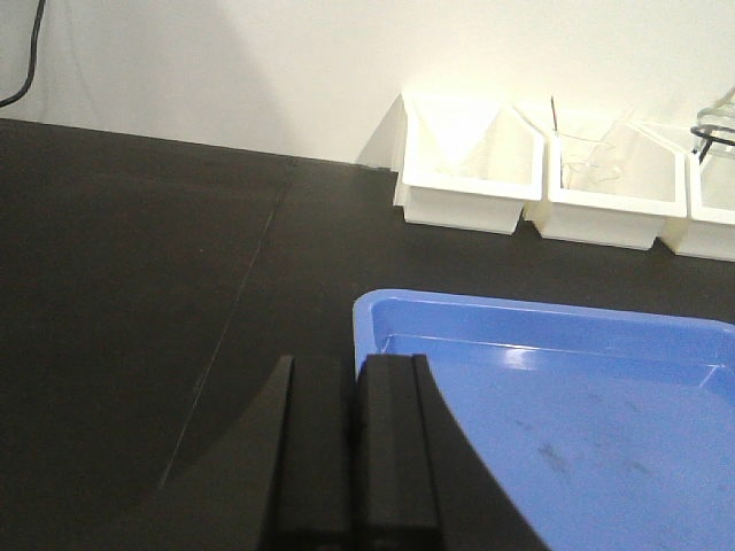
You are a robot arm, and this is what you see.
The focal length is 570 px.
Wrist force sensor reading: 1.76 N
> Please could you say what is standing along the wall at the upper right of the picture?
A row of white plastic bins
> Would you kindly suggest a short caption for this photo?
Blue tray and white bins on a dark surface
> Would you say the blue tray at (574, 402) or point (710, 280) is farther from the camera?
The farther one is point (710, 280).
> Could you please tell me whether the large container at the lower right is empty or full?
Empty
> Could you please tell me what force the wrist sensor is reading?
The wrist force sensor is reading 1.76 N.
